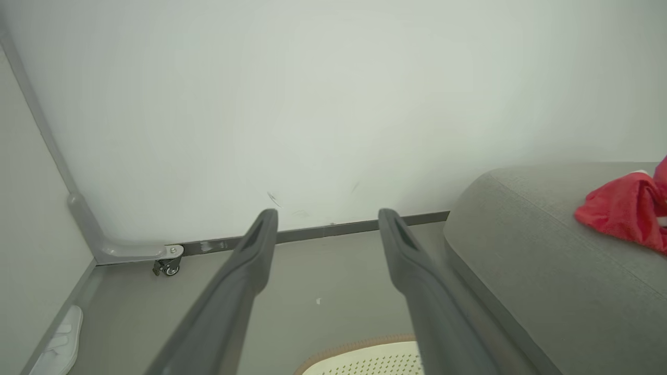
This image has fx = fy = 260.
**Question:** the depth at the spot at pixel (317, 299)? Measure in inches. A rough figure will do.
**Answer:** About 25 inches.

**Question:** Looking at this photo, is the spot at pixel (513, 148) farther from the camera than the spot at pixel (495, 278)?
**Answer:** Yes.

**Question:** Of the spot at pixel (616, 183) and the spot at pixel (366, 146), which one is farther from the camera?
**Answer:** The spot at pixel (366, 146).

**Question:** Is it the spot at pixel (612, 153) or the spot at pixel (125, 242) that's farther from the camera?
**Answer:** The spot at pixel (612, 153).

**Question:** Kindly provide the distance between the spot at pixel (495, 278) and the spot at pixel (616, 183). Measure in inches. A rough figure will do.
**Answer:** About 11 inches.

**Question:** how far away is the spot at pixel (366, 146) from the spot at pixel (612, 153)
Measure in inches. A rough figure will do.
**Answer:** About 47 inches.

